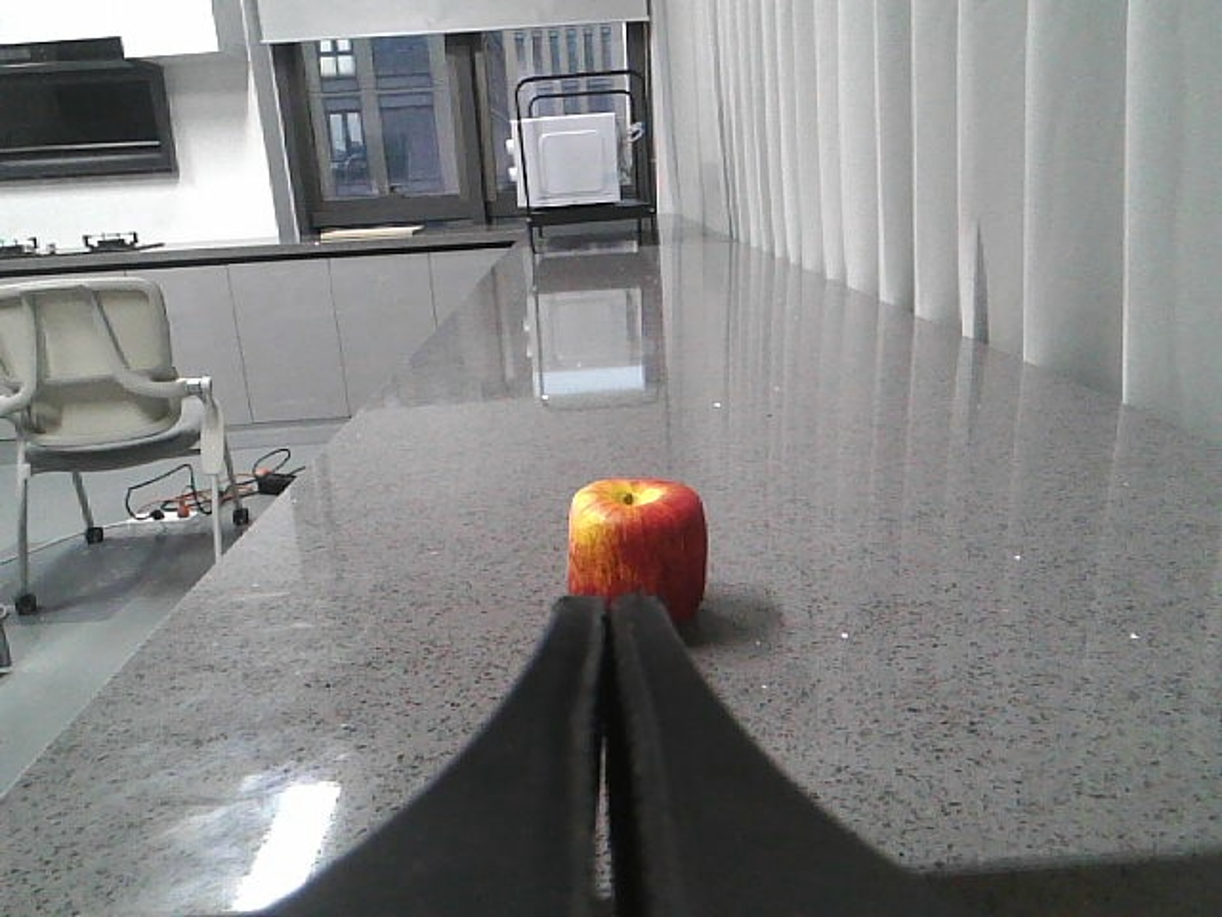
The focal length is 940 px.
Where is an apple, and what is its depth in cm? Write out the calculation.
Pixel: (638, 533)
Edge pixels: (570, 546), (706, 550)
Span in the image = sqrt((706 - 570)^2 + (550 - 546)^2) = 136 px
Real span: about 6.1 cm
Depth = focal length * real span / span in the image = 940 * 6.1 / 136 = 42.2 cm
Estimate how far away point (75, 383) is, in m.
2.53
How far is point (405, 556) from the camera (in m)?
0.55
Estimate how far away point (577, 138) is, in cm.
270.5
